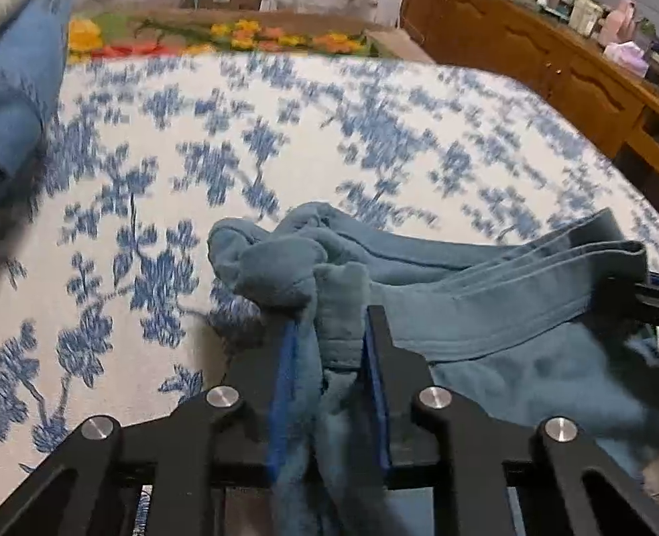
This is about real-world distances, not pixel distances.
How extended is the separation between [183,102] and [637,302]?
12.12 inches

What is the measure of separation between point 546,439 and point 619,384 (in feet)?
0.486

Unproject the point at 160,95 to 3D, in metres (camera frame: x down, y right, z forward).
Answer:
(-0.123, -0.124, 0.266)

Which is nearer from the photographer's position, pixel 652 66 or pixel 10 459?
pixel 10 459

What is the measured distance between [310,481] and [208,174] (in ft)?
0.558

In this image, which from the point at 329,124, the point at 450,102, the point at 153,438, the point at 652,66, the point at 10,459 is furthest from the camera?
the point at 652,66

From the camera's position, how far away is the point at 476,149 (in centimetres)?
30.2

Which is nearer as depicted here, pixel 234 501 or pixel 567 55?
pixel 234 501

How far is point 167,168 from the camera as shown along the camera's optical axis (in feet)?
0.718

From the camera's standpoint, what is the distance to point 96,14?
941 mm

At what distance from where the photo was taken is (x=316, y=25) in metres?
1.196

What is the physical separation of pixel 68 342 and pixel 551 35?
63.93 inches

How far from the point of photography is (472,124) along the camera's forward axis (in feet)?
1.089

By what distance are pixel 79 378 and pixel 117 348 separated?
0.81 inches

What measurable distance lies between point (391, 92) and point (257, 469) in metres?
0.335

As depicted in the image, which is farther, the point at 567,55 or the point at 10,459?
the point at 567,55

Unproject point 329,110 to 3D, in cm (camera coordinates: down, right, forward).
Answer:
(-11.7, 0.0, 29.4)

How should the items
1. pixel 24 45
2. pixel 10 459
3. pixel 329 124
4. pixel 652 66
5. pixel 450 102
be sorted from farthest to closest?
1. pixel 652 66
2. pixel 450 102
3. pixel 329 124
4. pixel 24 45
5. pixel 10 459

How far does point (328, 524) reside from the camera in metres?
0.110

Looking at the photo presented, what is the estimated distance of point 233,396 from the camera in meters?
0.079

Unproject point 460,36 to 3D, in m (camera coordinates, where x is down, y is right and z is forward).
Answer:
(-1.029, 0.599, 1.597)

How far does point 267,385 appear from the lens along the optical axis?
0.085 m

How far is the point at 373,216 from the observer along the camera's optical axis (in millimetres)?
226
